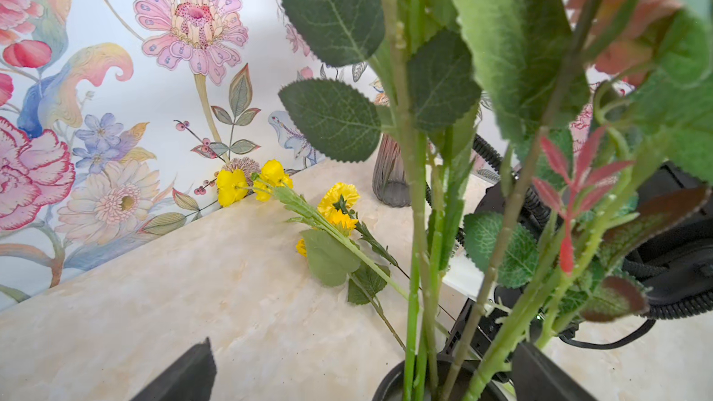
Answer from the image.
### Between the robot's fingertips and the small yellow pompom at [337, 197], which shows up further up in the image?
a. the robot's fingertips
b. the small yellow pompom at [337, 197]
b

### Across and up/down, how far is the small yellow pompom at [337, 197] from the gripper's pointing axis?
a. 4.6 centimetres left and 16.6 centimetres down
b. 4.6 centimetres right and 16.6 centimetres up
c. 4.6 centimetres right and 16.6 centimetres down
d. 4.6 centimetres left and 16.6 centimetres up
a

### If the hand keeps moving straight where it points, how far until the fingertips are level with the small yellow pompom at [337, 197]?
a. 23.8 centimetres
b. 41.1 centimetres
b

